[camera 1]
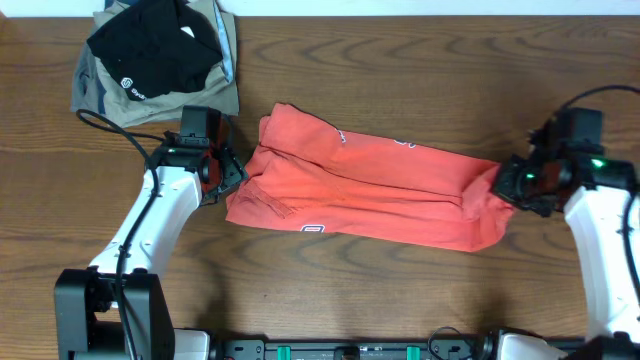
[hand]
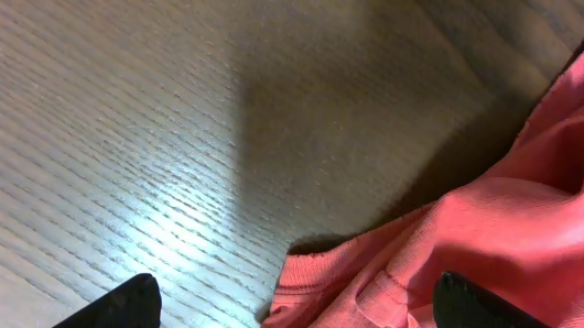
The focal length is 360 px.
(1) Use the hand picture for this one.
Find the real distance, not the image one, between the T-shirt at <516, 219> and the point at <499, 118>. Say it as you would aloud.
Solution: Two inches
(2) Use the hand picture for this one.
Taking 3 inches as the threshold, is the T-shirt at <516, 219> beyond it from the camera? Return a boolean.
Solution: True
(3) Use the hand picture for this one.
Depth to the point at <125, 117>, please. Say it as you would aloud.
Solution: Six inches
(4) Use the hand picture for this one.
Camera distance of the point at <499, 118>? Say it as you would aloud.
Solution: Six inches
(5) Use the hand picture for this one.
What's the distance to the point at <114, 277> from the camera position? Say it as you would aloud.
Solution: Six inches
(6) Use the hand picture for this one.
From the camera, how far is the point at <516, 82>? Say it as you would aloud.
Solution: Six inches
